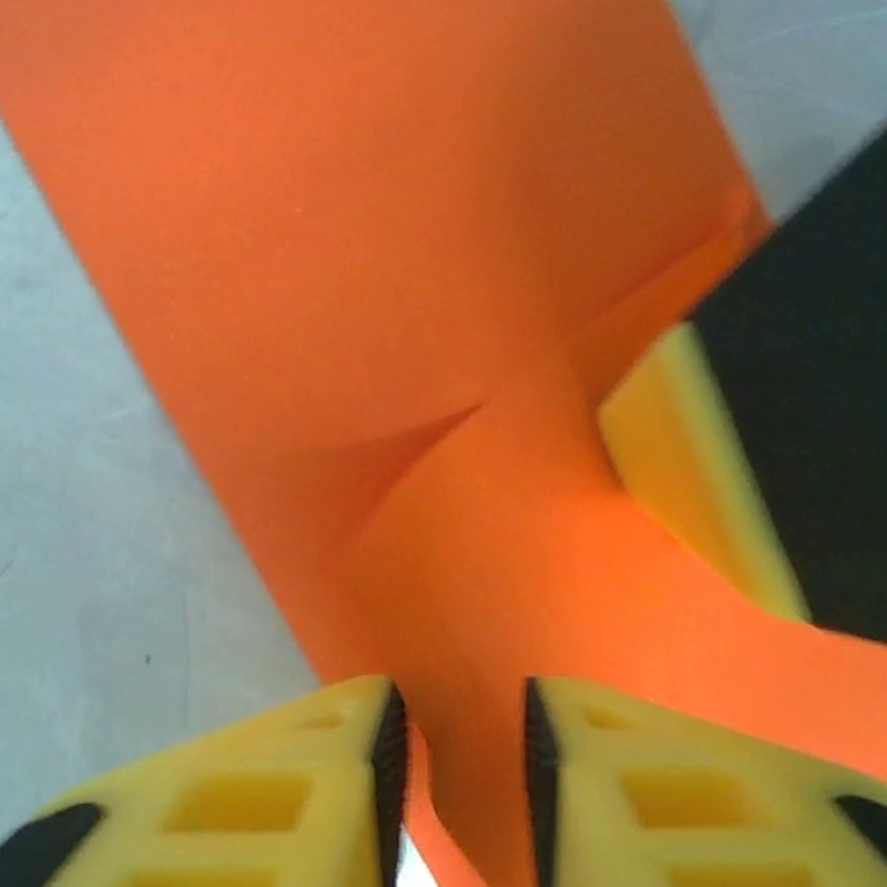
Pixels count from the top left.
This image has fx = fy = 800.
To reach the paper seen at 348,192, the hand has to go left.
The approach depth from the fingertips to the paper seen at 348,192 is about 2 in.
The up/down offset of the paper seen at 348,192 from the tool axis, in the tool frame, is 2 in up.
